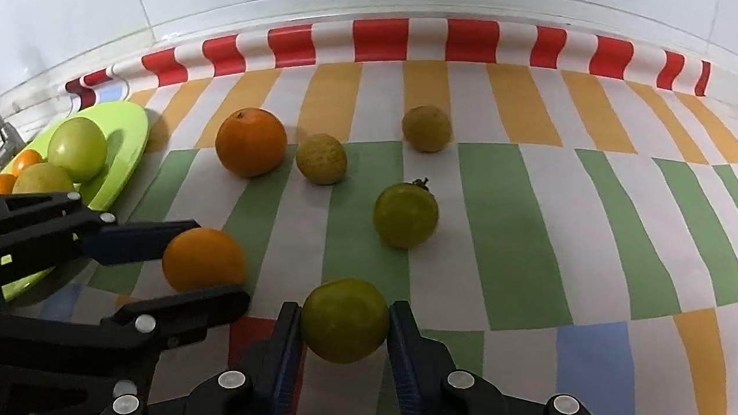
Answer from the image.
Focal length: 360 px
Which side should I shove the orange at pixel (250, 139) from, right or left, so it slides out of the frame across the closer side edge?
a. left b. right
b
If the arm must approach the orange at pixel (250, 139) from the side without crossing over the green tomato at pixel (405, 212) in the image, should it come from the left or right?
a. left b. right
a
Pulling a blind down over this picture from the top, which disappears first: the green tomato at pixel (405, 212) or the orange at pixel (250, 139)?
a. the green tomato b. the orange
b
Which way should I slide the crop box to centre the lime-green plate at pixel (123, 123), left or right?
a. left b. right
a
